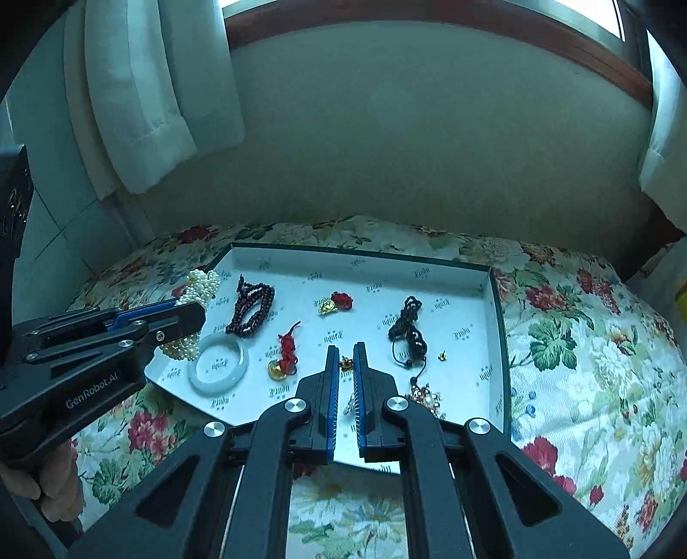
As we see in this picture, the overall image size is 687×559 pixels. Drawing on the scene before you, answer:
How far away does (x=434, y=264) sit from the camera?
10.67 inches

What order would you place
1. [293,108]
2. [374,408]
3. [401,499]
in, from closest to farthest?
[374,408] → [401,499] → [293,108]

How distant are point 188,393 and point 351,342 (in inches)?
6.79

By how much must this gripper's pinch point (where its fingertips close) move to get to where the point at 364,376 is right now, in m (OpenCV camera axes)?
(0.006, -0.003, -0.034)

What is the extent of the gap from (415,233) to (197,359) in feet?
1.09

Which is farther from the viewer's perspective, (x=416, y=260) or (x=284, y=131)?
(x=284, y=131)

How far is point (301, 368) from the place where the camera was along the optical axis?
22.9 cm

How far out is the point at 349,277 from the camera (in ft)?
1.01

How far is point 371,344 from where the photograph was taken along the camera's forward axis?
241mm

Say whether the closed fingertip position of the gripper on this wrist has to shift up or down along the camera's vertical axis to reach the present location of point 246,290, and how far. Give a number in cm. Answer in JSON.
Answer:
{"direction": "up", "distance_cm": 3.3}

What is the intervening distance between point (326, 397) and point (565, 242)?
0.58 m

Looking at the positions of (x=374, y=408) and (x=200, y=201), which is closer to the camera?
(x=374, y=408)

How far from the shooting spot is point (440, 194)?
42.6 centimetres

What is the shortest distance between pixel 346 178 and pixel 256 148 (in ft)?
0.60

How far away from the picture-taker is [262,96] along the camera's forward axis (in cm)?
35.2

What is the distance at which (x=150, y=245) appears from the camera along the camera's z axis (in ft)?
1.57

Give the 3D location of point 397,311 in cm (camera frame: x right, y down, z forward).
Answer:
(5.3, 2.5, 26.6)

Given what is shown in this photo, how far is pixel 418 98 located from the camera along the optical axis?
1.049 feet

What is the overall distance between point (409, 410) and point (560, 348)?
0.812 ft

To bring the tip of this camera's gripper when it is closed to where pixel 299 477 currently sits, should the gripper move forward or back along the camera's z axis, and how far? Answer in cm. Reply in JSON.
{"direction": "forward", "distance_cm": 2.9}

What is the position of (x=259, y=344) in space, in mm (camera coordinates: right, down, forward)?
(-87, 57, 252)

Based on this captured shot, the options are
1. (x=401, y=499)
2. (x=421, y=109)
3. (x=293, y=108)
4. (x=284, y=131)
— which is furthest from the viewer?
(x=284, y=131)

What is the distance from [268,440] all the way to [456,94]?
457 millimetres

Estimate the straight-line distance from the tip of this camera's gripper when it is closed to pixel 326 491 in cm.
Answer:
11.5

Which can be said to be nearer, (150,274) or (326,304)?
(326,304)

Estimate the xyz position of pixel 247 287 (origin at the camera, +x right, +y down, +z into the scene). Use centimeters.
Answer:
(-12.2, 0.0, 30.8)

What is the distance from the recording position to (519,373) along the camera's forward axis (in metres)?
0.20
